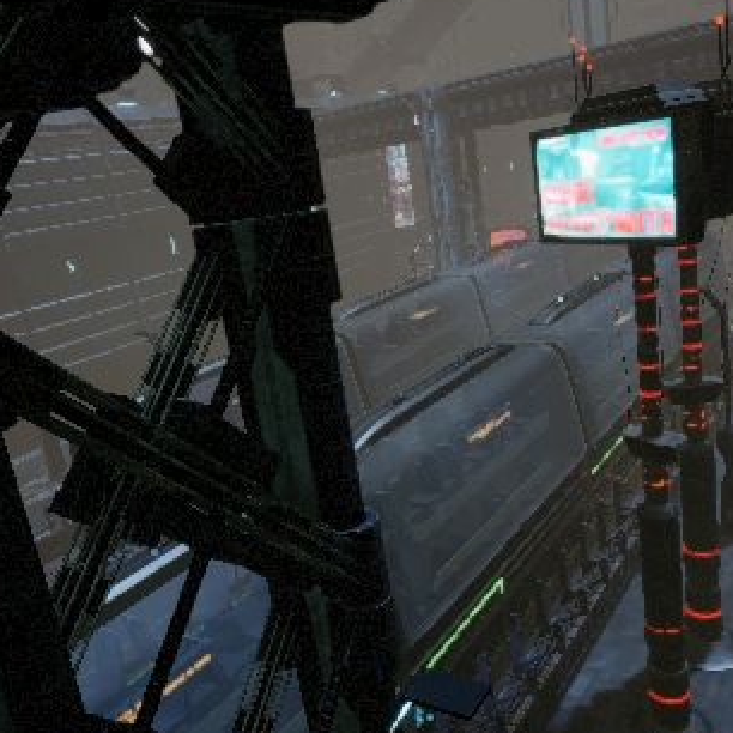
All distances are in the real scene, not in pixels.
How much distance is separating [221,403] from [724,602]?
1390cm

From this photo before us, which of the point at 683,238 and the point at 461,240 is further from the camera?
the point at 461,240

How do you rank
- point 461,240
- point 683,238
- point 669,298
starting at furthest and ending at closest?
point 461,240 > point 669,298 > point 683,238

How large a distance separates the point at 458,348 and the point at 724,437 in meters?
11.6

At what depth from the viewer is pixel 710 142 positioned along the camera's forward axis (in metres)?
8.41

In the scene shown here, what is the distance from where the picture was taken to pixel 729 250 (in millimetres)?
58806

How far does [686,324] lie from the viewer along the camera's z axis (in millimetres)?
12486

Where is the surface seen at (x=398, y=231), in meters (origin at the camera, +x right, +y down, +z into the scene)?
(2.09, -9.06, 51.80)

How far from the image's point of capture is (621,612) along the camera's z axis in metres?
15.4

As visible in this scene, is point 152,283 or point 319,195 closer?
point 319,195

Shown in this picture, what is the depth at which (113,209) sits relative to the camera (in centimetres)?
3573

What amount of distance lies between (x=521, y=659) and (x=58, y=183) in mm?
28729

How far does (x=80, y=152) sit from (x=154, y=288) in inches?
280

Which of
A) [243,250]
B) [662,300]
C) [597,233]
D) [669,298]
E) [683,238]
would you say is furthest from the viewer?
[669,298]

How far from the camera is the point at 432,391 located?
14434 mm

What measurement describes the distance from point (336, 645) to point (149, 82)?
51941 mm

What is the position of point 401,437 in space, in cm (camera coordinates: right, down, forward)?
(105, 222, 2407)

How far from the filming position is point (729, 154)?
29.2 feet

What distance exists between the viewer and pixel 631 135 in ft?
30.0

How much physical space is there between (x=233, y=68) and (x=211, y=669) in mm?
7112

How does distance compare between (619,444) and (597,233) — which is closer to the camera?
(597,233)

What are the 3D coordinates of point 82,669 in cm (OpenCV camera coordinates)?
(-660, 703, 1737)

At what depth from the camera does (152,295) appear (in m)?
37.8
